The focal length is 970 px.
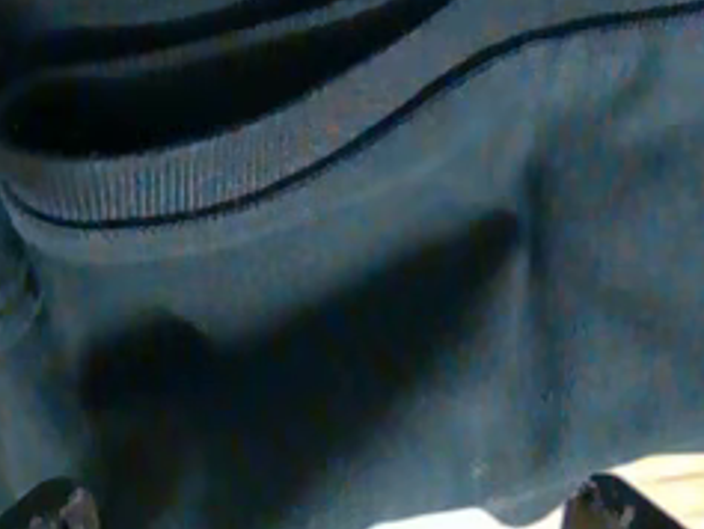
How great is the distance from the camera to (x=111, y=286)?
152mm

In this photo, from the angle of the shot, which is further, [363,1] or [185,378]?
[185,378]

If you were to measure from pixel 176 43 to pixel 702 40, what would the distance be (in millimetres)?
79

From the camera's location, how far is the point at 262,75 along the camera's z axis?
0.453 feet

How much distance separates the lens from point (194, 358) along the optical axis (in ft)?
0.52

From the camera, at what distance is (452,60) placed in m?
0.14

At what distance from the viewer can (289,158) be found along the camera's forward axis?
13.9 centimetres

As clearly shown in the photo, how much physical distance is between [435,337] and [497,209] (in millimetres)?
23

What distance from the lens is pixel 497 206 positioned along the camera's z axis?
0.16 m

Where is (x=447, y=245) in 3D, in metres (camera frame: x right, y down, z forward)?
(0.015, -0.003, 0.159)

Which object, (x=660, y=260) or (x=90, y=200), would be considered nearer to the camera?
(x=90, y=200)

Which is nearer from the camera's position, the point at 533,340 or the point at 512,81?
the point at 512,81

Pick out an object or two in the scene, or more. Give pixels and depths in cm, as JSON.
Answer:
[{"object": "ribbed waistband", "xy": [452, 34], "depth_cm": 13.9}]

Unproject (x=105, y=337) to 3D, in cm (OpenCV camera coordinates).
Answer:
(-4.0, 1.2, 15.6)

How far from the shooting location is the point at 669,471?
0.731 feet

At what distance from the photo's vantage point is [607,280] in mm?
164

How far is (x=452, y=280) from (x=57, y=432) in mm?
69
